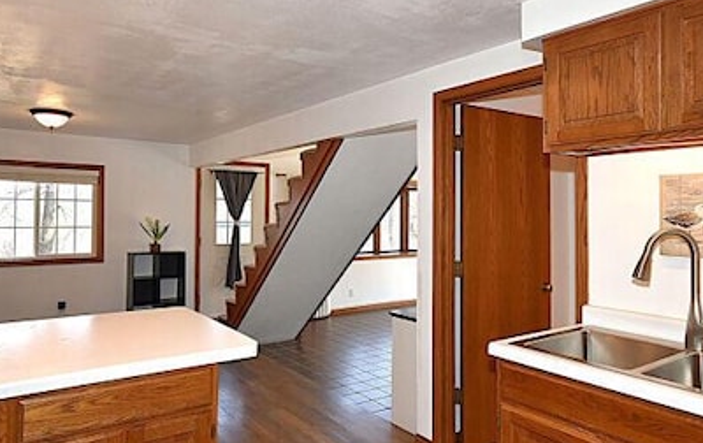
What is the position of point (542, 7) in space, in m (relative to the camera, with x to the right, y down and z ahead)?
(0.78, -0.87, 2.23)

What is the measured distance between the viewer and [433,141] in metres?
3.24

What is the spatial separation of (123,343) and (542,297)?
2.63 m

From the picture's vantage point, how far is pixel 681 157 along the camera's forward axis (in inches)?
86.0

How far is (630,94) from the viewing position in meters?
1.95

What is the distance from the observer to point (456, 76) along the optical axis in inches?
123

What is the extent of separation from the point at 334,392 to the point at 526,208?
2.11 meters

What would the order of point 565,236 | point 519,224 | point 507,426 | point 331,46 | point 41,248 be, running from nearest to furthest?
point 507,426
point 331,46
point 519,224
point 565,236
point 41,248

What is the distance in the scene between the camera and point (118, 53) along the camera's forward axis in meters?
3.06

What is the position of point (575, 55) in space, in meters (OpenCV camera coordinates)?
(0.88, -0.65, 2.14)

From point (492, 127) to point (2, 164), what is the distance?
16.8 feet

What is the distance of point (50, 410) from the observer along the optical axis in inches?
65.5

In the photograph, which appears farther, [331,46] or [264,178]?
[264,178]

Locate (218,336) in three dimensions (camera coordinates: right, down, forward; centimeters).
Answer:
(-52, 45, 212)

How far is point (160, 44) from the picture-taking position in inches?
114

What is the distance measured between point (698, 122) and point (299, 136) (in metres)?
3.24

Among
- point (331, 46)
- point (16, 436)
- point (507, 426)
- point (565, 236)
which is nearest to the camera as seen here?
point (16, 436)

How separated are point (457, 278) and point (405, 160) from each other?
1807 millimetres

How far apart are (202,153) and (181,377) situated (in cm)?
493

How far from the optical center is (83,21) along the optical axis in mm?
2571

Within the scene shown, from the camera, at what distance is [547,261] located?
3.64 metres

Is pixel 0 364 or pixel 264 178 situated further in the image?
pixel 264 178

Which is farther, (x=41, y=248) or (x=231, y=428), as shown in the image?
(x=41, y=248)
